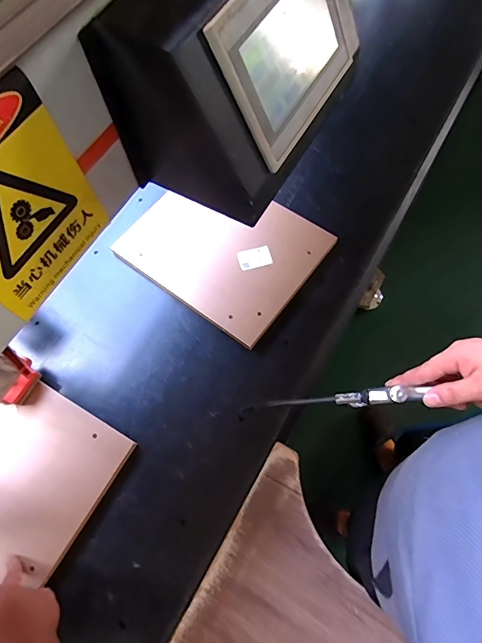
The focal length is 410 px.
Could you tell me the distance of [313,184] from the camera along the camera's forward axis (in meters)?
0.868

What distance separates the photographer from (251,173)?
1.367 feet

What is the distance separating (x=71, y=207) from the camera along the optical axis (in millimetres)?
420

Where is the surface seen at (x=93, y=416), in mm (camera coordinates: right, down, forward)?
(-248, 159, 683)

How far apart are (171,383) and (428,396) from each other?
0.423 m

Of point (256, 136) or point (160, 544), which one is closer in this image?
point (256, 136)

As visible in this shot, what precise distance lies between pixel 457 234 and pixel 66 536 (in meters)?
1.898

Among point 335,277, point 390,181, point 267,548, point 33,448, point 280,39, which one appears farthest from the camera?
point 390,181

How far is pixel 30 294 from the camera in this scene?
16.73 inches

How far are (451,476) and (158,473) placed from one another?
1.444 ft

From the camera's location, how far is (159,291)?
2.571 feet

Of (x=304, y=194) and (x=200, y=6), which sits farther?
(x=304, y=194)

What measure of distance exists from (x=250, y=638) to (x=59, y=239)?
58.0 cm

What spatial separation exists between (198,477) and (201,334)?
0.244m

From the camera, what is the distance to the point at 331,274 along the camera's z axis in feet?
2.575

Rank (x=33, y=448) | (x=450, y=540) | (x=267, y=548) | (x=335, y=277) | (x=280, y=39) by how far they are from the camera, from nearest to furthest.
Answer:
(x=450, y=540), (x=280, y=39), (x=267, y=548), (x=33, y=448), (x=335, y=277)

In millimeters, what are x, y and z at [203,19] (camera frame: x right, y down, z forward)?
(-32, -252, 340)

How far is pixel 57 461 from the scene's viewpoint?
648 millimetres

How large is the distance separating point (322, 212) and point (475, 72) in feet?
3.381

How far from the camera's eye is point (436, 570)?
0.309 metres

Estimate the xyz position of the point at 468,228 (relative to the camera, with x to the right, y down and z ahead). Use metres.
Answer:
(1.026, -0.421, 1.836)

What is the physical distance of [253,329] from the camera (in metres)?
0.720

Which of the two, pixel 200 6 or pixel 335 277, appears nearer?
pixel 200 6
